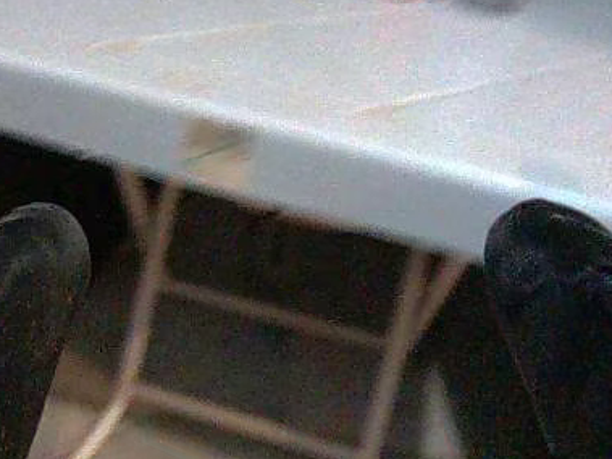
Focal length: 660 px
Query: depth of the point at (x=147, y=146)
In millimetres, please. A rough figure will do. Answer in JSON.
Result: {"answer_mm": 302}
Query: What is the distance between the point at (x=123, y=144) and the point at (x=31, y=425), measured point to point? In millimetres, please. A rough figure will do. Answer in JSON.
Result: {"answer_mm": 239}
Query: Estimate depth: the point at (x=532, y=104). In millimetres, please. A rough figure will do. Answer in JSON.
Result: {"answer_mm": 368}
Query: Tell me which of the point at (x=272, y=167) and the point at (x=20, y=357) is more distant from the lens. Answer in JSON.
Result: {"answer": "point at (x=272, y=167)"}
Query: Can you measure the point at (x=272, y=167) to the point at (x=532, y=104)? In millimetres, please. A rough figure will do. Answer in JSON.
Result: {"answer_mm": 160}
Query: Tell me the distance between the camera and the point at (x=31, y=425). In millimetres, please. A rough figure will do. Answer in JSON.
Result: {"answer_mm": 80}
Query: What is the depth value of the point at (x=123, y=144)? In millimetres, please. A rough figure will do. Answer in JSON.
Result: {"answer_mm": 304}
Query: How much is the distance from the point at (x=606, y=414) to the point at (x=20, y=357)? In millimetres, please. A rough figure will do. Answer in JSON.
Result: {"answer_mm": 66}
